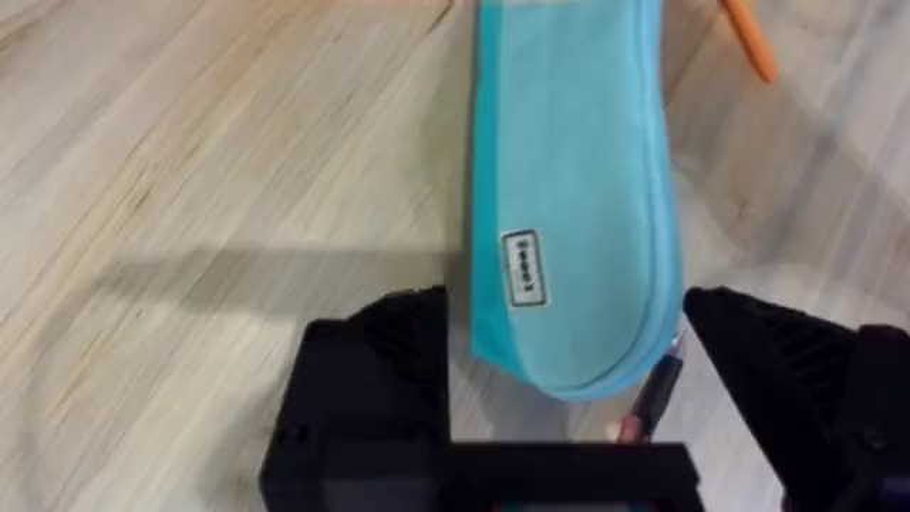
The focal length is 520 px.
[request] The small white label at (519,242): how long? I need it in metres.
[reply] I'd put the small white label at (519,242) at 0.031 m.
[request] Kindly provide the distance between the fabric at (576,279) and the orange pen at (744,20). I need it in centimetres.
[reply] Close to 24.0 cm.
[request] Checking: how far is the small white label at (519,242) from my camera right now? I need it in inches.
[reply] Roughly 8.6 in from the viewpoint.
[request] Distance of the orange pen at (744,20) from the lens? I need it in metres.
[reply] 0.324 m, roughly.
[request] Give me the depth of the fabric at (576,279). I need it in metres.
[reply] Roughly 0.202 m.
